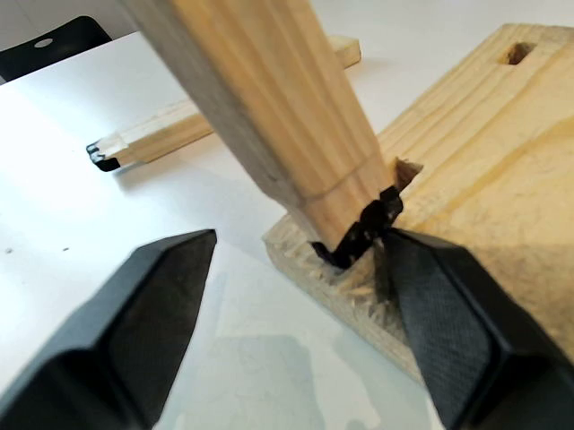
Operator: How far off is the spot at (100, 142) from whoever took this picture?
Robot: Approx. 22.5 cm
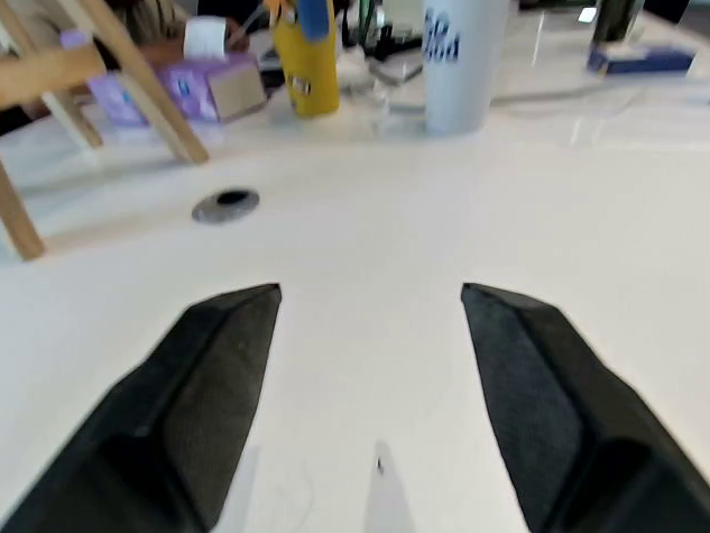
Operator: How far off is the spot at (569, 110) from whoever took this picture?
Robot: Approx. 40.1 cm
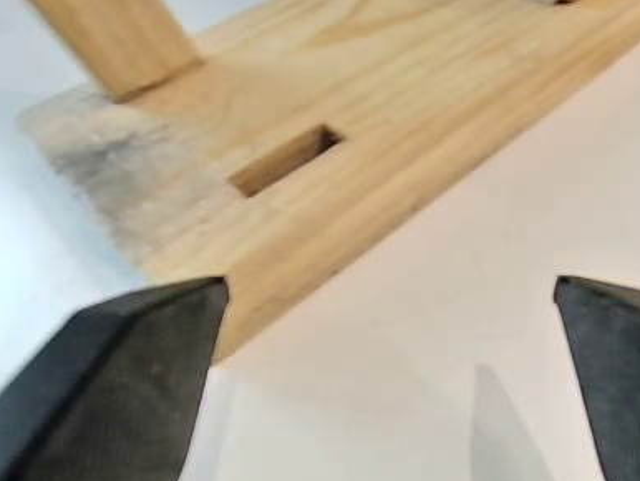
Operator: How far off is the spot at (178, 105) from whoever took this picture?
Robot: Approx. 19.5 cm
